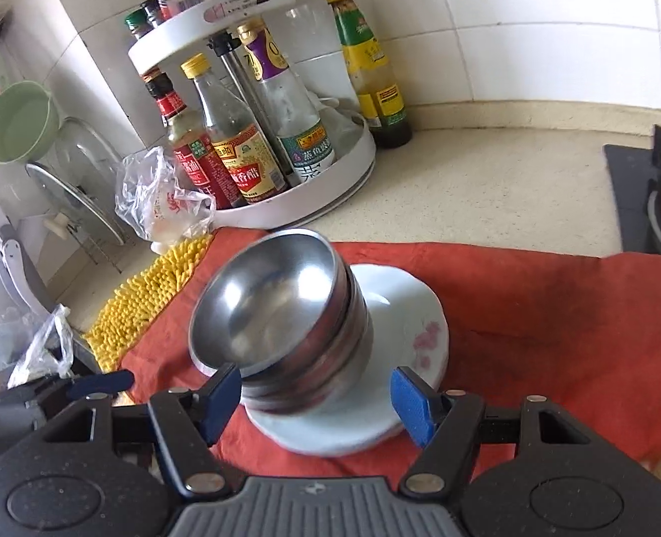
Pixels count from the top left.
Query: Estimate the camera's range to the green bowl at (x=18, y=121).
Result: The depth is 0.471 m.
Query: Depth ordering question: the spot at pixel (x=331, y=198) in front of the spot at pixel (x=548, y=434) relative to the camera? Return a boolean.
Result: false
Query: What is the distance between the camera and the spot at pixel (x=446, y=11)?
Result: Close to 0.447 m.
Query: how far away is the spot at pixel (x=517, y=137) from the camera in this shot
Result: It's about 0.499 m away.
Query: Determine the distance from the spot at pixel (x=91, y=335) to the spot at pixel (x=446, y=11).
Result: I'd say 0.726 m.
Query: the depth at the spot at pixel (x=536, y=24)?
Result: Maybe 0.393 m.
